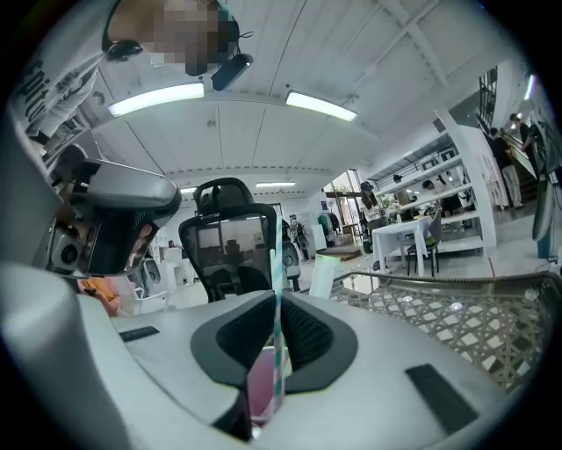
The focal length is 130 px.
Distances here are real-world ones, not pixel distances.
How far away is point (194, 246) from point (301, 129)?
240.1 cm

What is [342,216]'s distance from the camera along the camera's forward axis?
4414 millimetres

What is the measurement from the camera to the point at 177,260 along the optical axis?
3084 millimetres

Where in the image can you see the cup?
(260, 386)

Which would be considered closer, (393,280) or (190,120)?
(393,280)

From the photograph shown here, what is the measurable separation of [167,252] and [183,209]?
4.616 ft

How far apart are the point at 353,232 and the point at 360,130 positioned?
3.307m

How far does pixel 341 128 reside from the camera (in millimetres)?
2049

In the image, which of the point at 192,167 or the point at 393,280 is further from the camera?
the point at 192,167

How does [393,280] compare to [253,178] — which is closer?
[393,280]

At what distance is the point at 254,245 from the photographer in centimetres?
52.1

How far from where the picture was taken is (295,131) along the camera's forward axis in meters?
2.043

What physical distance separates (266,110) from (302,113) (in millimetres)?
554

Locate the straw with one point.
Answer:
[277,255]

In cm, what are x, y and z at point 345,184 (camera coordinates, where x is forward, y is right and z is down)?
(437.0, 227.7, -137.8)

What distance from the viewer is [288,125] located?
6.174ft

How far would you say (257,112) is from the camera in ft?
5.105

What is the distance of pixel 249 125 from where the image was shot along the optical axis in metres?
1.751

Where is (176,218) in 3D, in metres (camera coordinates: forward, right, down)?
(3.404, -3.226, -0.128)
